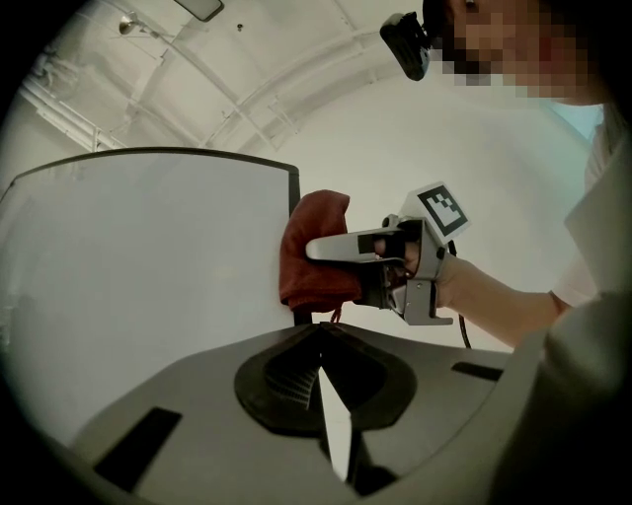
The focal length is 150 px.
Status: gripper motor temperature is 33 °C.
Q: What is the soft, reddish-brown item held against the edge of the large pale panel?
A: A piece of cloth
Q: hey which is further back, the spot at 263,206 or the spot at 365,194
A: the spot at 365,194
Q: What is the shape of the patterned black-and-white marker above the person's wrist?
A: Roughly square
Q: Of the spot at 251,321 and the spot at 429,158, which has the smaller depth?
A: the spot at 251,321
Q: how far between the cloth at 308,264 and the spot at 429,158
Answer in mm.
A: 734 mm
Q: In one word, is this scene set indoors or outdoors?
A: Indoors
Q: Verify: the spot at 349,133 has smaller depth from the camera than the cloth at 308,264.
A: no
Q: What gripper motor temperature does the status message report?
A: The reported gripper motor temperature is 33 °C.
